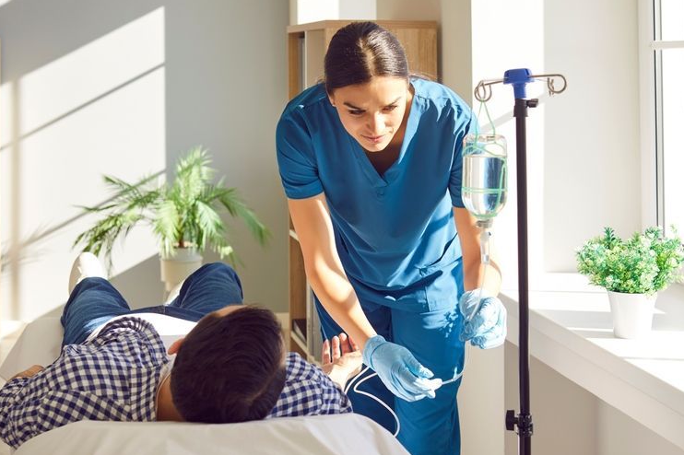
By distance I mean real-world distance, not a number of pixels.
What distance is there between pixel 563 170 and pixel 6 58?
11.4 feet

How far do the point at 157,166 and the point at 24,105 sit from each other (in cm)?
74

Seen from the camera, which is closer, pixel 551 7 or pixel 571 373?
pixel 571 373

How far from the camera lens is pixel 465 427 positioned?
2.78 m

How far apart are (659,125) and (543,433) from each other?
836 mm

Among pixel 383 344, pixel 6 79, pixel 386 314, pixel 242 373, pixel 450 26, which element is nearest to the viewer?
pixel 242 373

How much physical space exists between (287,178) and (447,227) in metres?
0.37

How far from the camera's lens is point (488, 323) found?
5.90ft

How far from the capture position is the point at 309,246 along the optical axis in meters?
2.08

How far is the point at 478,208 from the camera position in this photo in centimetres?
164

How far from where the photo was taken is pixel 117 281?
5254mm

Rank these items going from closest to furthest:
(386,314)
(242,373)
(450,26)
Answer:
(242,373) < (386,314) < (450,26)

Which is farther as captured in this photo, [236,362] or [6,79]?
[6,79]

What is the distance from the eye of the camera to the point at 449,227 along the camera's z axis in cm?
218

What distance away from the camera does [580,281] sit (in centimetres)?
252

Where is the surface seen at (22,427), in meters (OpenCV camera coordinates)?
(-0.52, 0.33, 1.61)

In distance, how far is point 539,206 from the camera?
2572 mm

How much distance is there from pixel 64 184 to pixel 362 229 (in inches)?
134

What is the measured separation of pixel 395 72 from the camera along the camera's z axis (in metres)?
1.84

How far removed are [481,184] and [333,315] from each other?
0.55 m

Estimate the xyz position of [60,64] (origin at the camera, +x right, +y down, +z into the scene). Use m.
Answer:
(-1.45, -0.84, 5.15)

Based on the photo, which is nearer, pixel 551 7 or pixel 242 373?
pixel 242 373

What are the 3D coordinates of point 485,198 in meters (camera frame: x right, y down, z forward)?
(0.23, -0.05, 1.64)
